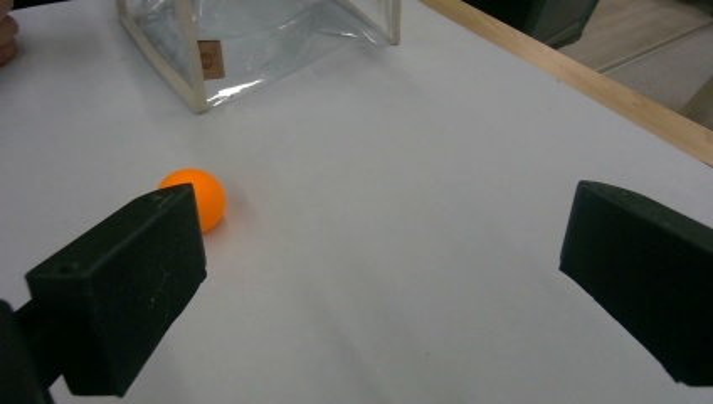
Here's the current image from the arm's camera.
Question: Relative to the camera, is the spot at pixel (619, 17) nearer than the bag at (253, 32)?
Answer: no

Question: Compute the norm of the vector from the spot at pixel (41, 32) to the bag at (253, 32). Report lengths in millimeters.
Answer: 215

Question: hey which is further back, the spot at pixel (537, 93) or the spot at pixel (663, 386)
Answer: spot at pixel (537, 93)

Question: What depth does the camera see the spot at pixel (394, 29) at? Report lengths in millimeters.
Answer: 400

